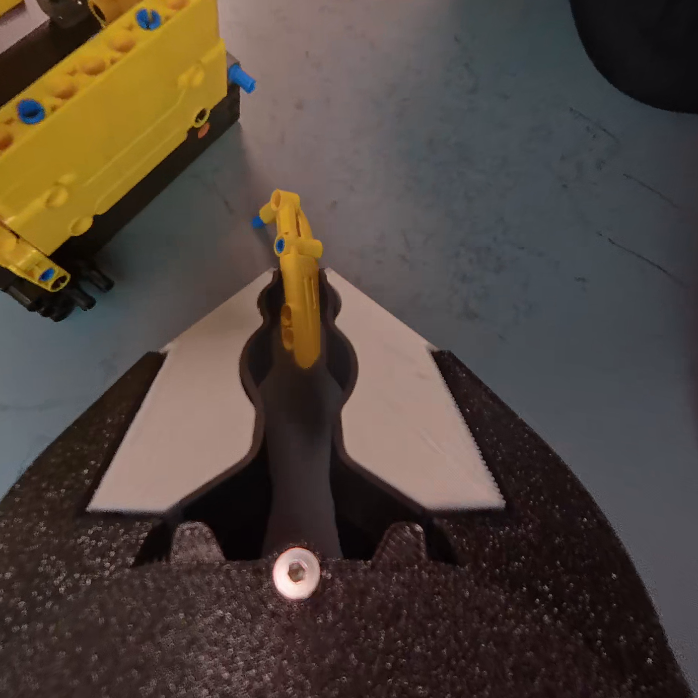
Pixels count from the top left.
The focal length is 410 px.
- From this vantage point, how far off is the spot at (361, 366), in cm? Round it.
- Approx. 9 centimetres
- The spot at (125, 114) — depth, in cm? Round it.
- Approx. 9 centimetres
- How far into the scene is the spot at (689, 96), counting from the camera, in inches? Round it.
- Approx. 8 inches
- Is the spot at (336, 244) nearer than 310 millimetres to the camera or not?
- Yes
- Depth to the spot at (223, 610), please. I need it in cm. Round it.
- Approx. 5 centimetres
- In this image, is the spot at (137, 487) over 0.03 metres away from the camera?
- Yes
